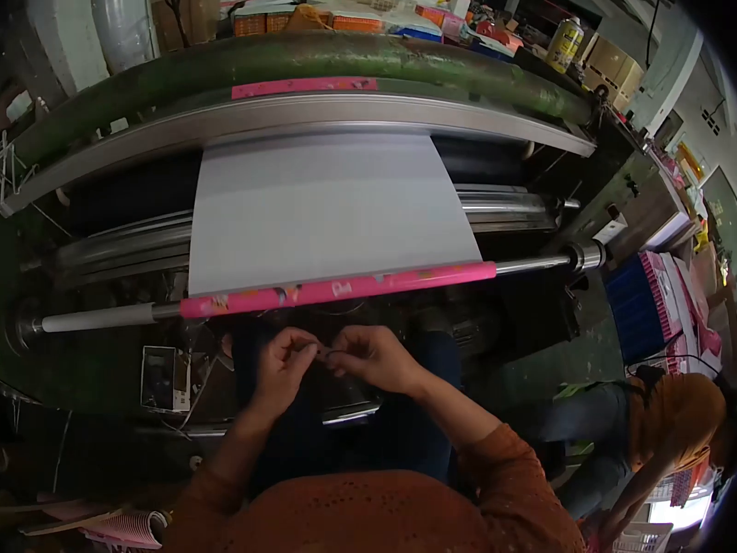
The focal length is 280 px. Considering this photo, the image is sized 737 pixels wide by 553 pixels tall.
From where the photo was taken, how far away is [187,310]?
1.034 feet

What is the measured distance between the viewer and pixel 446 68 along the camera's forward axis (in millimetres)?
319

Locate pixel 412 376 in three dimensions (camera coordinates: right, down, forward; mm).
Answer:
(53, 116, 313)

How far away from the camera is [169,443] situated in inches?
29.97

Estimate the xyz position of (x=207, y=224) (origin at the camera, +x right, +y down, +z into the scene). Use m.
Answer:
(-0.248, -0.082, 0.381)

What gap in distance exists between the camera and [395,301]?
3.403ft

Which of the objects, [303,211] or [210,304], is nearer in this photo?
[210,304]

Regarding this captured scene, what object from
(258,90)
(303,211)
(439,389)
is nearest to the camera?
(439,389)

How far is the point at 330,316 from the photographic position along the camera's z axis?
40.67 inches

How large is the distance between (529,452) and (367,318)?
2.626ft

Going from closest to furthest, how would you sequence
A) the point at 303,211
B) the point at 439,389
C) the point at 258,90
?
1. the point at 439,389
2. the point at 303,211
3. the point at 258,90

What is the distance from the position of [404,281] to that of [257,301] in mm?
194

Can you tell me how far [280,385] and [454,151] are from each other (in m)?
0.546

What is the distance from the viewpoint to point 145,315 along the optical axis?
0.976 feet

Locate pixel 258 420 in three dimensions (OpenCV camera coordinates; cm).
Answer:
(-12.9, 17.2, 28.7)

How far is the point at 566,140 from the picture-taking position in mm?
432

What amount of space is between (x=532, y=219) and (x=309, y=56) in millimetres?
533

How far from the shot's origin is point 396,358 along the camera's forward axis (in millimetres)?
321

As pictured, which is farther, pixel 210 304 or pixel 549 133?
pixel 549 133

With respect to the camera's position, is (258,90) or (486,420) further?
(258,90)

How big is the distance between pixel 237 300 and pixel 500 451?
0.387 meters

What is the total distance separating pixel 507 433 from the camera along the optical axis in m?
0.302

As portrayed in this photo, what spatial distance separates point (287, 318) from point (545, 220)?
0.879 metres
